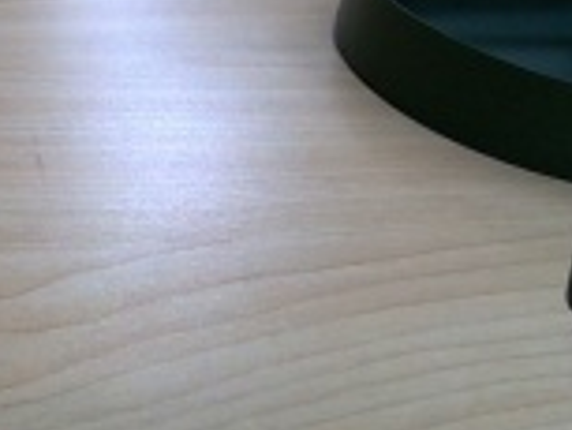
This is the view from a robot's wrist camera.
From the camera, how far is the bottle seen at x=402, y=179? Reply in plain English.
This image doesn't seem to have a bottle in it.
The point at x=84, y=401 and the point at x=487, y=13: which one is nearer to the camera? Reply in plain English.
Closer: the point at x=84, y=401
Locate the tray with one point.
x=487, y=87
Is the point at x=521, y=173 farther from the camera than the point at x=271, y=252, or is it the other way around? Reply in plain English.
The point at x=521, y=173 sits farther back.
